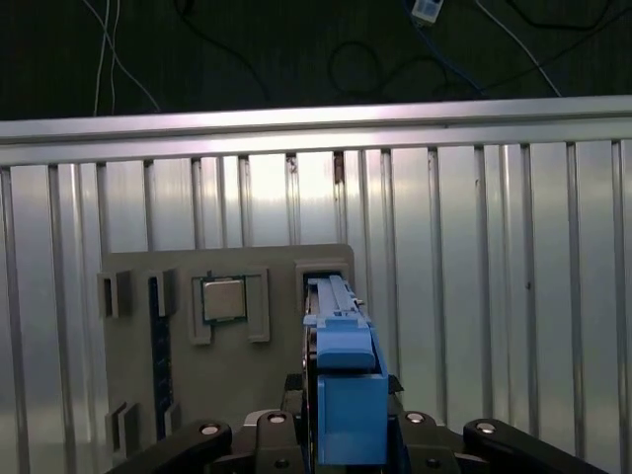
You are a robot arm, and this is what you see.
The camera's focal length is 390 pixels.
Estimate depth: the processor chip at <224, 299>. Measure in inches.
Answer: 12.3 inches
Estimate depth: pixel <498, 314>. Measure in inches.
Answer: 13.3 inches
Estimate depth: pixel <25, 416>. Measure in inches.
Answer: 13.1 inches
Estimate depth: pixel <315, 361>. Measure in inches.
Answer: 5.0 inches
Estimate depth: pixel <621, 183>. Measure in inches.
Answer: 13.3 inches
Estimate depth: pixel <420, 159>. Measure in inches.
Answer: 13.1 inches
